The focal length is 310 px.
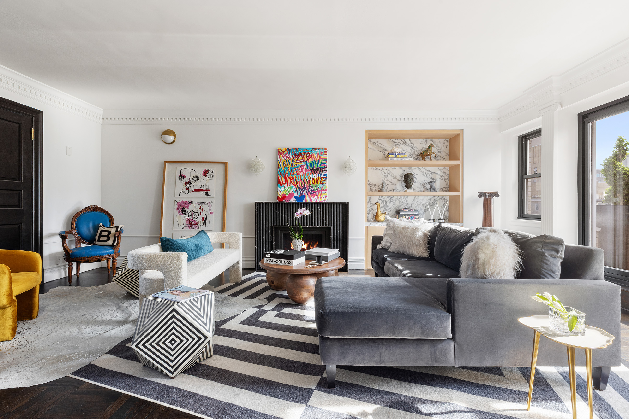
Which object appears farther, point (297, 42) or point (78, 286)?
point (78, 286)

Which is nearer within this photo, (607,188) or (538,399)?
(538,399)

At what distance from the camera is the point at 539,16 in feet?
7.75

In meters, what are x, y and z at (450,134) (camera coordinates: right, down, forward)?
(2.14, -1.19, 4.93)

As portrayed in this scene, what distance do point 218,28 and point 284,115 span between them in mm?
2341

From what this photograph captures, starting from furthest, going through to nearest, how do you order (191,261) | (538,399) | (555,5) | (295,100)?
1. (295,100)
2. (191,261)
3. (555,5)
4. (538,399)

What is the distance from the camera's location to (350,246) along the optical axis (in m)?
4.89

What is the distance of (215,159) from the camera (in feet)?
16.2

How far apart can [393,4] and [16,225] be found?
14.6 feet

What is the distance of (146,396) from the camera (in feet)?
5.19

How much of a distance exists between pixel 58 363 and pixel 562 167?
497cm

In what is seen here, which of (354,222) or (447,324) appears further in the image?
(354,222)

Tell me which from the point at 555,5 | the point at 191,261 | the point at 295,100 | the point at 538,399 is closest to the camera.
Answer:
the point at 538,399

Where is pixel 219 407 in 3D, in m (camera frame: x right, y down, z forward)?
(-0.46, 0.95, 1.50)

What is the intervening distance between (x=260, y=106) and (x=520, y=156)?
3.96 meters

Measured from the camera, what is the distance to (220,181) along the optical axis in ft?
16.0

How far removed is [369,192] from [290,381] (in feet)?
11.7

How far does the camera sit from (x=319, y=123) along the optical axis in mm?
4859

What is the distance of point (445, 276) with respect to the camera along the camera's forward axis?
249 cm

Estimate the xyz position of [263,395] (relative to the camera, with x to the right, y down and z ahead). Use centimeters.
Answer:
(-26, 95, 160)

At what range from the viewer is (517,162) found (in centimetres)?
470

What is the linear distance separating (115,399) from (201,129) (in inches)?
162

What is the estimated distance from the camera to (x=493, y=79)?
11.8 feet
